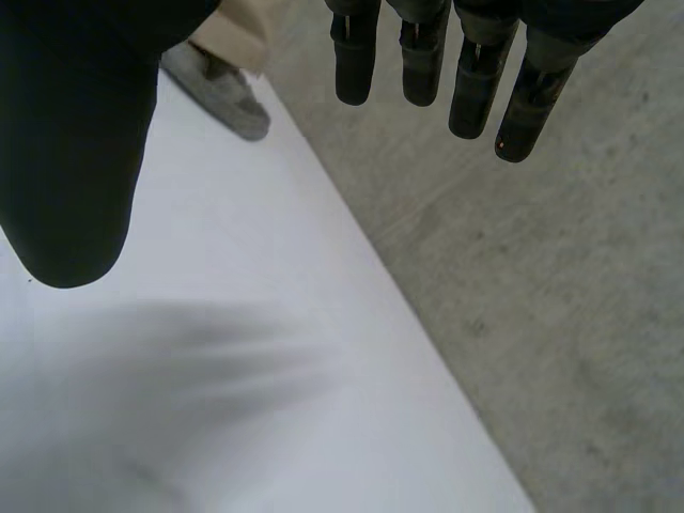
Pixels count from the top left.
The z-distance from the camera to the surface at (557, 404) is 55.7 cm.
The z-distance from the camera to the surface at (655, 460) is 50.0 cm.
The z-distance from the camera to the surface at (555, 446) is 55.2 cm.
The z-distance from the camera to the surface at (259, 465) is 24.0 cm.
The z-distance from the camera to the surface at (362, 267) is 60.0 cm.
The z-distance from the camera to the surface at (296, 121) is 82.8 cm.
